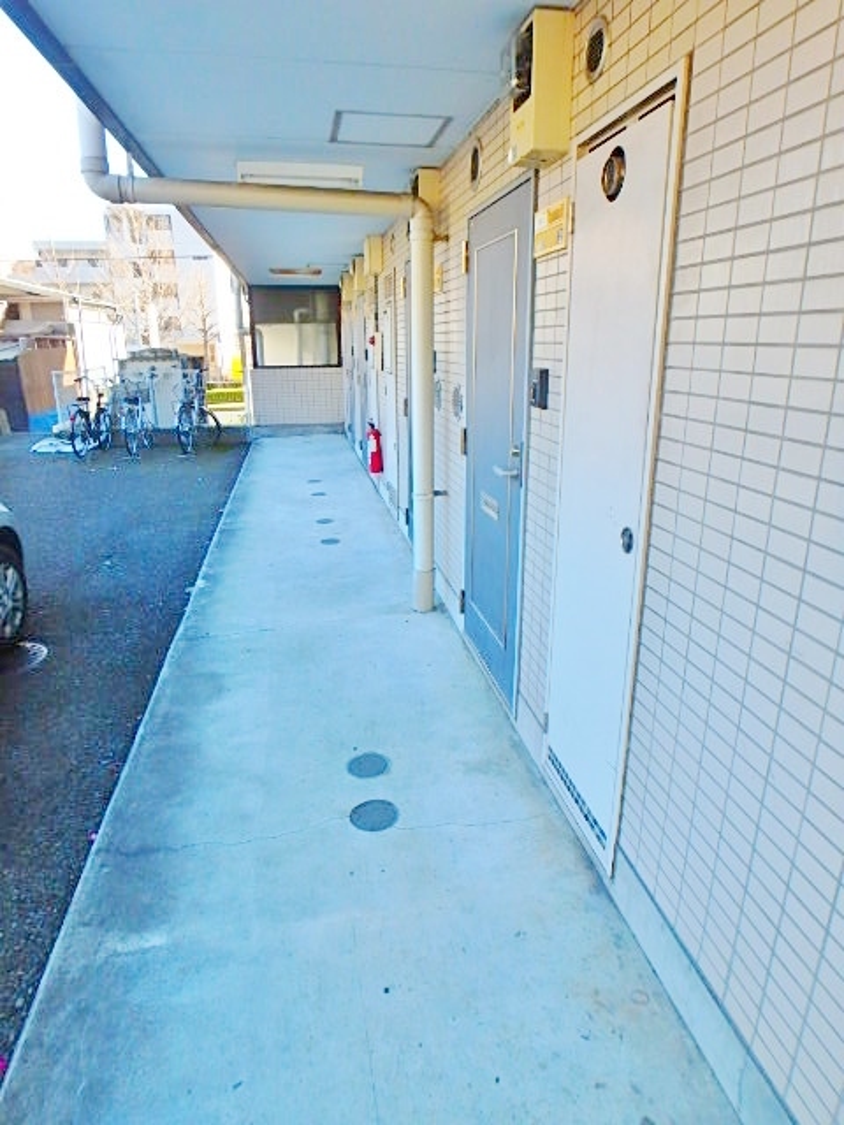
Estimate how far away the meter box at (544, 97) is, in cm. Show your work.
Edges: (545, 6), (537, 167)
Physical size ≈ 46.1 cm
Size in the image = √((545 − 537)² + (167 − 6)²) = 161 px
Focal length ≈ 680 px
Depth = focal length × physical size / size in the image = 680 × 46.1 / 161 = 194.7 cm
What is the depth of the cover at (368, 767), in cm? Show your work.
Edges: (347, 767), (389, 763)
Physical size ≈ 16.2 cm
Size in the image = √((389 − 347)² + (767 − 763)²) = 42 px
Depth = focal length × physical size / size in the image = 680 × 16.2 / 42 = 262.3 cm
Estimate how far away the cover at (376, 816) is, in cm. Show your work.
Edges: (349, 815), (398, 815)
Physical size ≈ 16.9 cm
Size in the image = 398 − 349 = 49 px
Depth = focal length × physical size / size in the image = 680 × 16.9 / 49 = 234.5 cm
